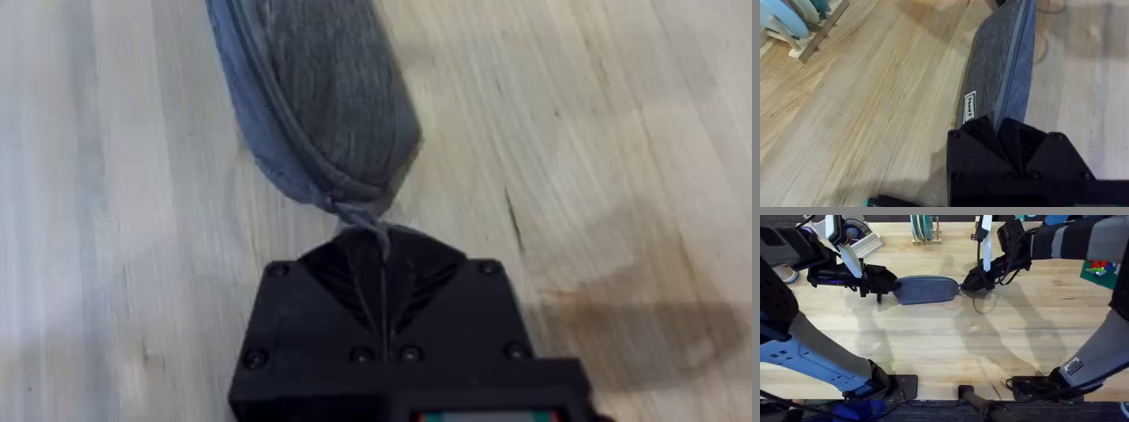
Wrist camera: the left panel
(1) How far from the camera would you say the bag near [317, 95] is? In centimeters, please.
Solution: 17.1 centimeters.
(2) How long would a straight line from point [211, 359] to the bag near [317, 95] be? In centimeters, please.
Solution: 15.3 centimeters.
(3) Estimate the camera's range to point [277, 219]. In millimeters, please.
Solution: 234 millimeters.
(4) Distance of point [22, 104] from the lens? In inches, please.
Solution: 11.5 inches.
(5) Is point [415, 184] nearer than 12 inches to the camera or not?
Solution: Yes.
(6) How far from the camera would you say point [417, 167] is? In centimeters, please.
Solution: 22.1 centimeters.
